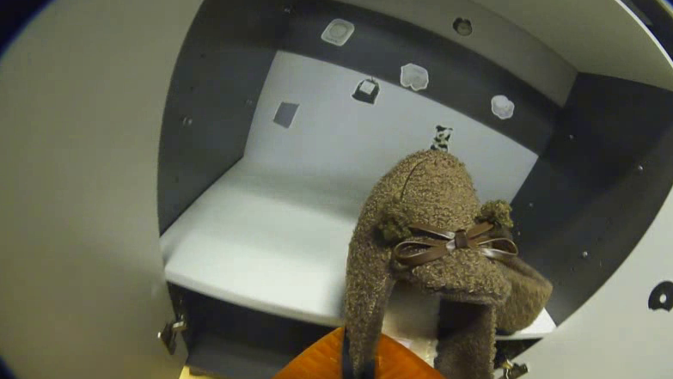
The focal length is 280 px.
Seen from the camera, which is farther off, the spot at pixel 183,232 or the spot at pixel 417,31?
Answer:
the spot at pixel 417,31
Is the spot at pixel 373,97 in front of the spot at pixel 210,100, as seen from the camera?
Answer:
no
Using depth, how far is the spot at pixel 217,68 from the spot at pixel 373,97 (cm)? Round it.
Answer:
24 cm
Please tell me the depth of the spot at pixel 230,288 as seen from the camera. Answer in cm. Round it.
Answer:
19 cm
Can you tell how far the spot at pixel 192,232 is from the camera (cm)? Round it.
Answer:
24 cm
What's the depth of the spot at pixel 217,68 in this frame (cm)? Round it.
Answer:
21 cm
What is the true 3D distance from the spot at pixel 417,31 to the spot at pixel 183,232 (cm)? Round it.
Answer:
42 cm
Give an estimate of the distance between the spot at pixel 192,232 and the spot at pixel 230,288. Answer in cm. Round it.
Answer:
8 cm
